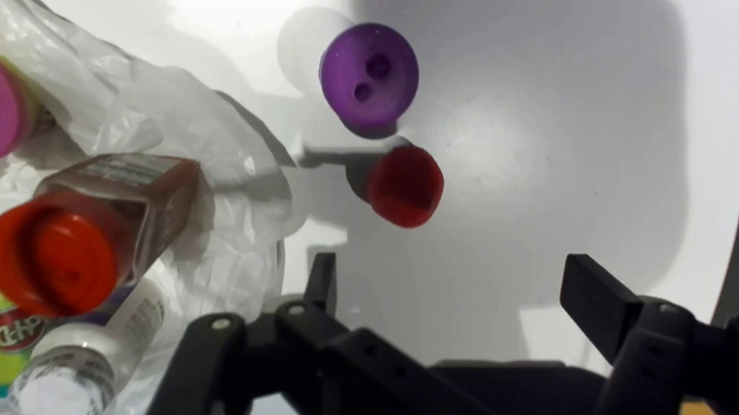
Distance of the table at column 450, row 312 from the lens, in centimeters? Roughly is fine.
Around 31 cm
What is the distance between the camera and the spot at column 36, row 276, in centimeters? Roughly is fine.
Around 15 cm
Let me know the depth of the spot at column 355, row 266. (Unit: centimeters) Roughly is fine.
Around 28 cm
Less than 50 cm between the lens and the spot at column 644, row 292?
Yes
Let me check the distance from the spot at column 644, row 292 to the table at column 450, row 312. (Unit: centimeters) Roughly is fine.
Around 15 cm
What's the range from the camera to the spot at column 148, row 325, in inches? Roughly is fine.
Around 10 in
